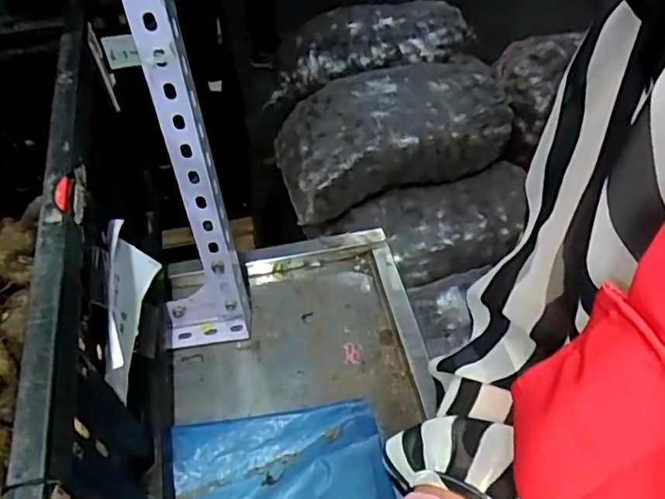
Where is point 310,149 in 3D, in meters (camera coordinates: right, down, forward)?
(-0.048, -0.216, 1.293)

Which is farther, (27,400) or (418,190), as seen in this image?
(418,190)

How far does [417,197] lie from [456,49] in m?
0.475

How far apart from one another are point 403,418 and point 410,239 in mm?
845

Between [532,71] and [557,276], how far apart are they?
47.96 inches

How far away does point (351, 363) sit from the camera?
54.5cm

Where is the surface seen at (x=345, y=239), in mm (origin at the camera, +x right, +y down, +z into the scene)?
(13, -11, 621)

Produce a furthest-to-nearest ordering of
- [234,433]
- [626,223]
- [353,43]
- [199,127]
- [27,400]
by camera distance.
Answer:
1. [353,43]
2. [234,433]
3. [199,127]
4. [27,400]
5. [626,223]

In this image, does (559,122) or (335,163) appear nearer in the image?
(559,122)

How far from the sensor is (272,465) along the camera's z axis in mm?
480

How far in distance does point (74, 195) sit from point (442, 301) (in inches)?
37.10

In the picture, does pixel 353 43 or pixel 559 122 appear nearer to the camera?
pixel 559 122

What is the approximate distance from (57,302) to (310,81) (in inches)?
52.88

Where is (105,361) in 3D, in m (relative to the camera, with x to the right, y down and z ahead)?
(-0.147, 0.072, 0.386)

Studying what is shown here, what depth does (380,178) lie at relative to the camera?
132.5 centimetres

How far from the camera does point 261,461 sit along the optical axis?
480 millimetres

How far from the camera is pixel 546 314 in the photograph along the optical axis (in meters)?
0.297

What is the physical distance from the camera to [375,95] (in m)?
1.324

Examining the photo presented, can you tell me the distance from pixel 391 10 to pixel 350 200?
52.3 centimetres

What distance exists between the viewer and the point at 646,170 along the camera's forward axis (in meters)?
0.198

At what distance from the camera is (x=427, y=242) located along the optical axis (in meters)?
1.328

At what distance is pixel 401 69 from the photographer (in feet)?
4.523

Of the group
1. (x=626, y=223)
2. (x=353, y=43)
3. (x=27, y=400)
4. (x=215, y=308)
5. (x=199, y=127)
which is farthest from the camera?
(x=353, y=43)
